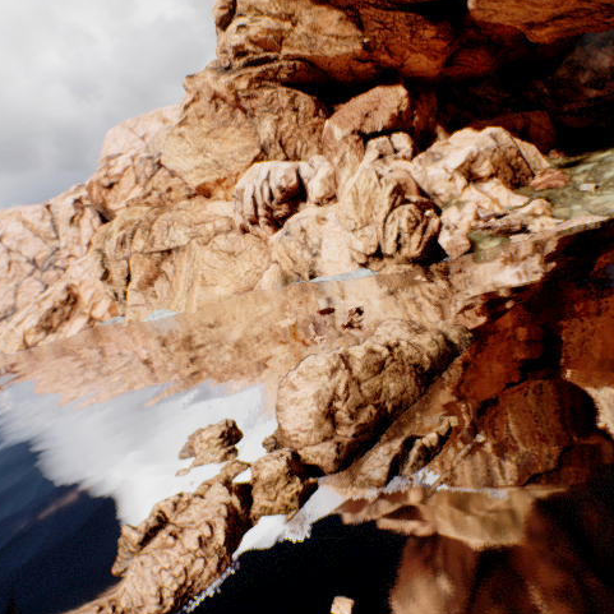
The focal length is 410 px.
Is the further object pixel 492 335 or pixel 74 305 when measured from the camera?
pixel 74 305

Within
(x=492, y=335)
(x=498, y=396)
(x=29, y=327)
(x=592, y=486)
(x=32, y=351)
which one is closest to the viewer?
(x=592, y=486)

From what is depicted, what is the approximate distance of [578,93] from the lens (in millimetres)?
52136

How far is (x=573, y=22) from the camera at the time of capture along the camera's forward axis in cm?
2967

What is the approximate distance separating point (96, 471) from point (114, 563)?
20.8 ft

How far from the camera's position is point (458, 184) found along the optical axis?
117ft

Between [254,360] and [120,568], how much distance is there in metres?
13.4

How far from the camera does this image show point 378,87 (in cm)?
4290

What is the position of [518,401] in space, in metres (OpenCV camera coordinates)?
(6.13, 2.72, 12.05)

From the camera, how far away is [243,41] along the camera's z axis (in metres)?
44.1

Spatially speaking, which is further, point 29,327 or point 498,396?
point 29,327

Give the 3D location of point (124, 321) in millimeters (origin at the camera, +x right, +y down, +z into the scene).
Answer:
(-24220, 1782, 53515)

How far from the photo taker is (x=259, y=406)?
56.5ft

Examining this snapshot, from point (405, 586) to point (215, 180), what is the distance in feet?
181

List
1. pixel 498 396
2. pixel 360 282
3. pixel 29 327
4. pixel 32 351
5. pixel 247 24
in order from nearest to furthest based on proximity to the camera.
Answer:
pixel 498 396, pixel 360 282, pixel 247 24, pixel 32 351, pixel 29 327

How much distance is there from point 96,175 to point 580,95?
74.9 meters

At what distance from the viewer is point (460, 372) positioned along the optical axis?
14.7m

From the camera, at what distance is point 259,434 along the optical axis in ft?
49.0

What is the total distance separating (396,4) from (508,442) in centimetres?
3586

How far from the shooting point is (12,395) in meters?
35.3

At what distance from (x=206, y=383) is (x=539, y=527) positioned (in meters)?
17.1

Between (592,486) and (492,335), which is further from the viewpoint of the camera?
(492,335)

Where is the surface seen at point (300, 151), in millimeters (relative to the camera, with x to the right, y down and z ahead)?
(-856, -19494, 50635)
